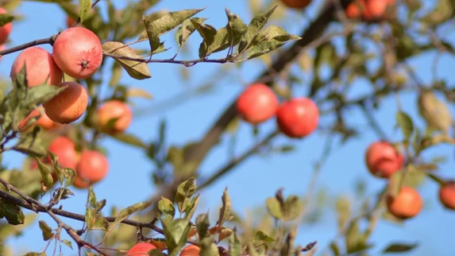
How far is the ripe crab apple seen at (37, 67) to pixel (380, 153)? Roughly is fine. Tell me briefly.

approx 77 cm

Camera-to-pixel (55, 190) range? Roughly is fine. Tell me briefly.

85 cm from the camera.

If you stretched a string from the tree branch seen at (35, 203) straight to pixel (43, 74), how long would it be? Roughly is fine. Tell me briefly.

Roughly 11 cm.

